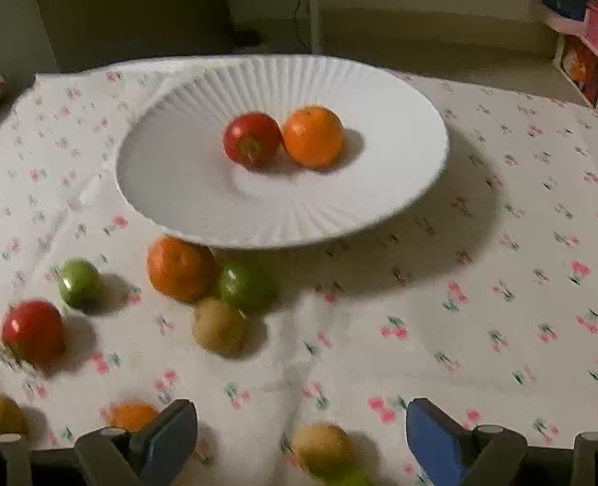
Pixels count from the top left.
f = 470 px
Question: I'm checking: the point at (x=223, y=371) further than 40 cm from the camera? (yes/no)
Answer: No.

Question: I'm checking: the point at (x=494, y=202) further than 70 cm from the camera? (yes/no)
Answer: No.

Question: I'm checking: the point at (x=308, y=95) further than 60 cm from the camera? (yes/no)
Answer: No.

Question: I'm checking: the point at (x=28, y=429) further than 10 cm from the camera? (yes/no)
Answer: Yes.

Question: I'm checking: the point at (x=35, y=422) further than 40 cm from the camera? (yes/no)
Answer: No.

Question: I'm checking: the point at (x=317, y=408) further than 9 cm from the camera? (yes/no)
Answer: Yes.

